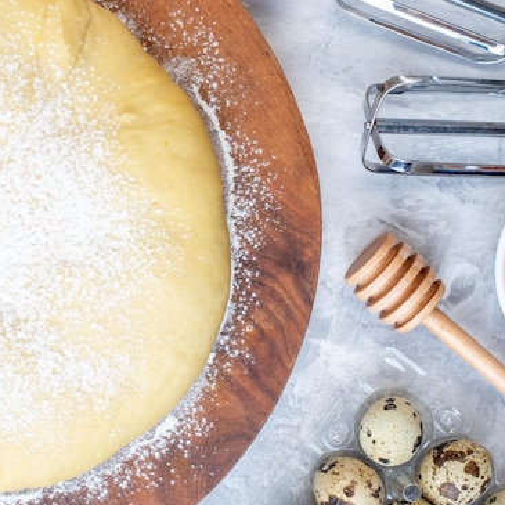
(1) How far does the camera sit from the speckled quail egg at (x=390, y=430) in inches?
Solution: 22.6 inches
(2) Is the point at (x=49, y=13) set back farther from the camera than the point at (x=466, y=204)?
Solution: no
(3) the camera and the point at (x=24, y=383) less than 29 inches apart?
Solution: yes
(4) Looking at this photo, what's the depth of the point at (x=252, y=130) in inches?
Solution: 21.5 inches
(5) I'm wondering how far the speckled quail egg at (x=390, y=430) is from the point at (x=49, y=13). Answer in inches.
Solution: 8.9 inches
